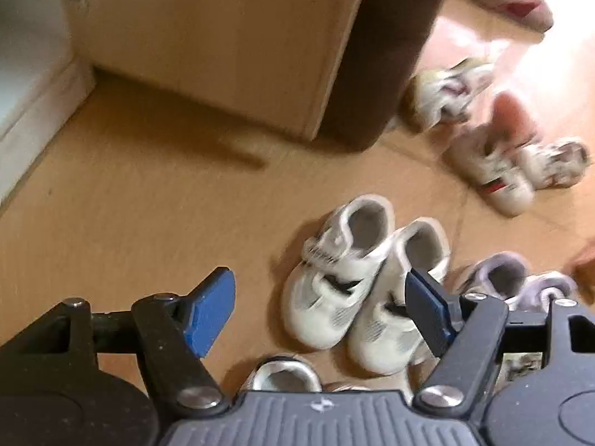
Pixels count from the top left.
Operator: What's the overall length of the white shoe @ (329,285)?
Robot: about 15.0 cm
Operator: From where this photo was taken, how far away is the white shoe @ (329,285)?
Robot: about 35.9 cm
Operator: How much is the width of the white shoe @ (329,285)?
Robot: about 7.0 cm
